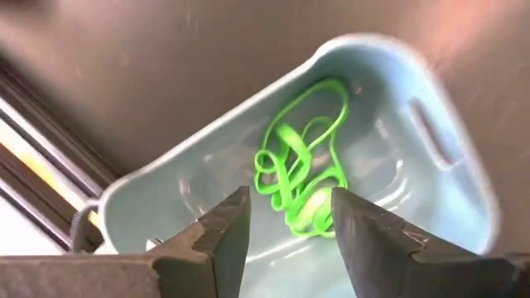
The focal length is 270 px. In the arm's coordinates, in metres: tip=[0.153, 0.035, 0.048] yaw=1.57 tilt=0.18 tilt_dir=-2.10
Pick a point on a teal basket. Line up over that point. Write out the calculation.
Teal basket: at (431, 133)
Where the gripper would land: (297, 165)
Error right in the picture ≈ 0.070 m
Error up in the picture ≈ 0.019 m
Picture right, in the arm's axes = (cos(yaw), sin(yaw)) = (cos(1.57), sin(1.57)) = (0.001, 1.000)
Picture up, in the arm's axes = (-sin(yaw), cos(yaw)) = (-1.000, 0.001)
Move = error right · picture right + error up · picture up = 0.070 · (0.001, 1.000) + 0.019 · (-1.000, 0.001) = (-0.019, 0.070) m
Target = tip + move = (0.153, 0.035) + (-0.019, 0.070) = (0.134, 0.105) m
Length of the move = √((-0.019)² + 0.070²) = 0.073 m
Lined up before moving (within 0.02 m)? 0.073 ≥ 0.02, so no
